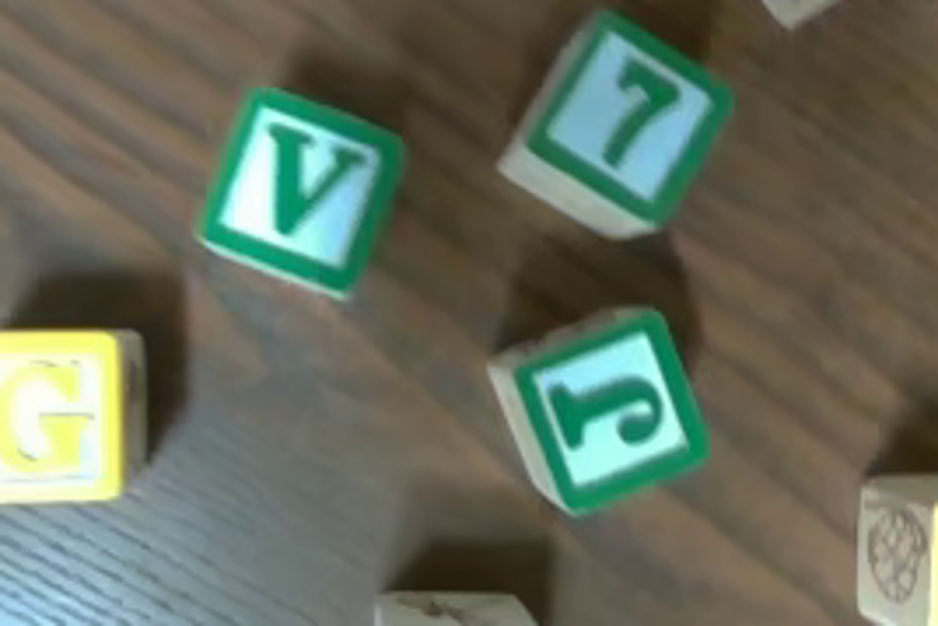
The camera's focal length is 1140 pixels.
how far the green-lettered cube seen at [316, 166] from the yellow block seen at [36, 382]
[centimeters] 6.3 cm.
How much jaw opening does the green-lettered cube seen at [316, 166] require (centimeters)? 3.0 cm.
How far is the yellow block seen at [36, 382] from me, looking through this camera (centimeters)? 20.2 cm.
